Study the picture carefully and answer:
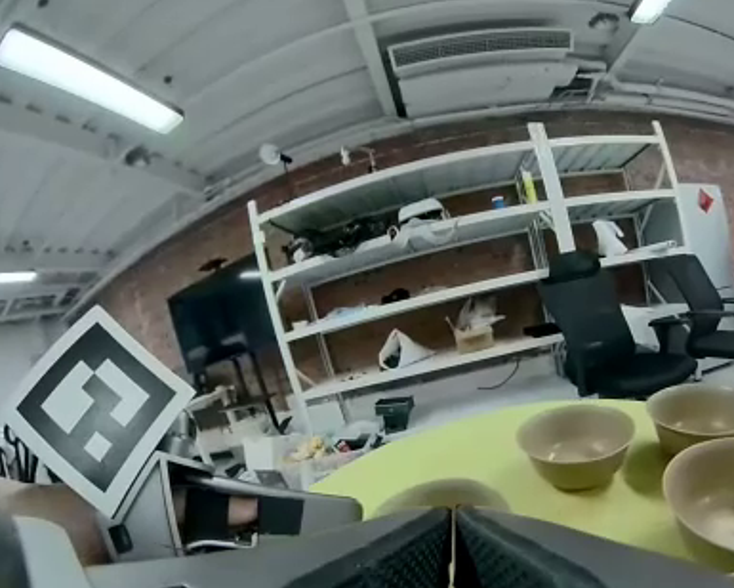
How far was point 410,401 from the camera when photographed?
75.17 inches

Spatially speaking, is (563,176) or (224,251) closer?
(563,176)

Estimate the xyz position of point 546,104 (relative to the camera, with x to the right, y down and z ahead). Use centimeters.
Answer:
(142.5, -179.3, 213.2)

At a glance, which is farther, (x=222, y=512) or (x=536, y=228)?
(x=536, y=228)

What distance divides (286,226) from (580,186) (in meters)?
2.487

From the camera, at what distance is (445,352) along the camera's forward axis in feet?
6.863

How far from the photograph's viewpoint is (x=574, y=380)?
1.184 m

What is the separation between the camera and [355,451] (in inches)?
60.90

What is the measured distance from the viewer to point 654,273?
1746 millimetres

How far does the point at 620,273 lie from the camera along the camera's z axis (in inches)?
76.16

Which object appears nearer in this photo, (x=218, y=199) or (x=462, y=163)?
(x=462, y=163)

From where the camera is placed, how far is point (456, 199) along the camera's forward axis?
7.878 feet

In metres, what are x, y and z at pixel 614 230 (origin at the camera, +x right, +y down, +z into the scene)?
(1.652, -0.550, 1.565)

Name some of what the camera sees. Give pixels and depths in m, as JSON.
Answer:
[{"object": "office chair", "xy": [620, 333], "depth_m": 1.201}]

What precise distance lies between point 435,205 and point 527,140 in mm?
1293

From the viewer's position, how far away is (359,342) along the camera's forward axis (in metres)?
2.581

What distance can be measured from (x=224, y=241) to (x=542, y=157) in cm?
296.7

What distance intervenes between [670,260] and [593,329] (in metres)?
0.704
